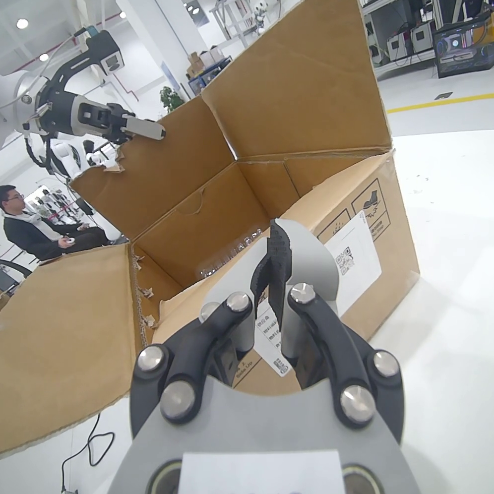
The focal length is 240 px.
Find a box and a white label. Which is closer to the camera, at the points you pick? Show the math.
Box: at (294, 114), depth ≈ 22.7 cm
White label: at (294, 479), depth ≈ 4.6 cm
Compare the depths: 4.6 < 22.7
Answer: white label
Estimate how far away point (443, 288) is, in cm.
24.7
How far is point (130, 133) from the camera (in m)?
0.327
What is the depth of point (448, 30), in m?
2.058
